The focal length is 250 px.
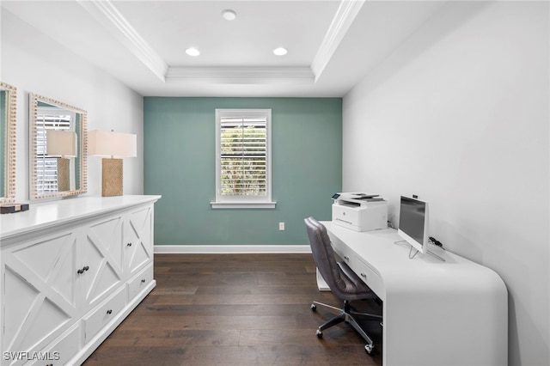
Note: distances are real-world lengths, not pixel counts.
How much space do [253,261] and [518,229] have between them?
2.79 m

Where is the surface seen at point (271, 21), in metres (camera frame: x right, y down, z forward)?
(-0.03, -1.39, 2.17)

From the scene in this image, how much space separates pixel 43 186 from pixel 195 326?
1651 millimetres

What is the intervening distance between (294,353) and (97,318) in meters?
1.41

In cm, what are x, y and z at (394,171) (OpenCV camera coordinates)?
(111, -11, 234)

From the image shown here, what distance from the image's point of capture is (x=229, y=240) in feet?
12.4

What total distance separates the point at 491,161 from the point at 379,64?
1.63 meters

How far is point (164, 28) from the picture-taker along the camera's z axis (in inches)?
89.4

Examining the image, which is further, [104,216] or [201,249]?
[201,249]

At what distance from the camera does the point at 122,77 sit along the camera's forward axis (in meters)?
2.96

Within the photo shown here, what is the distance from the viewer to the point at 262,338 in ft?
6.26

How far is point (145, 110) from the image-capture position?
12.1ft

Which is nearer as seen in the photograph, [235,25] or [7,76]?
[7,76]

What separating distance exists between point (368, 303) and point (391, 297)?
1.33m

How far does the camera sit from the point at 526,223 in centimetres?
121

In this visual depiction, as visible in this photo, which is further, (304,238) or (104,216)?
(304,238)

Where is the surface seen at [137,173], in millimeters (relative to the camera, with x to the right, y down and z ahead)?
(-1917, -138, 3531)

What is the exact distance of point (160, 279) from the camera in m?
2.89

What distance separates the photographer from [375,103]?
107 inches

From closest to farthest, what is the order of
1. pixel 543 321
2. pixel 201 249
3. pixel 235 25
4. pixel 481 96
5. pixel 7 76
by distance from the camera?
pixel 543 321, pixel 481 96, pixel 7 76, pixel 235 25, pixel 201 249

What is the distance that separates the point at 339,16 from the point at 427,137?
47.4 inches

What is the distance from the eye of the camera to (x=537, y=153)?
1.16m

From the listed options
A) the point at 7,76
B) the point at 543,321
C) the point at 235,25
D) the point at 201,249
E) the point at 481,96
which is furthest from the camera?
the point at 201,249
